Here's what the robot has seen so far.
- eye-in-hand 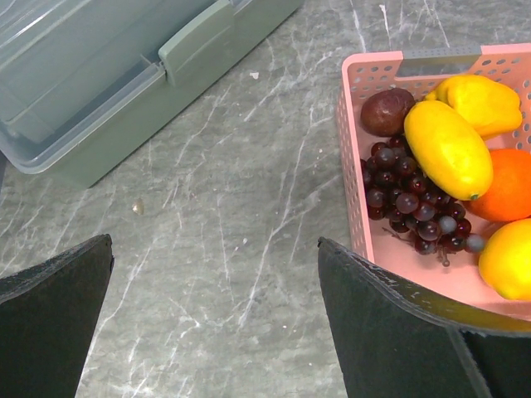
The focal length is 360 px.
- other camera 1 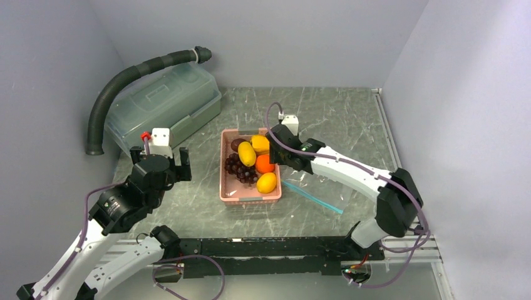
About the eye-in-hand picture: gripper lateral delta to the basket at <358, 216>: Right by 13 centimetres
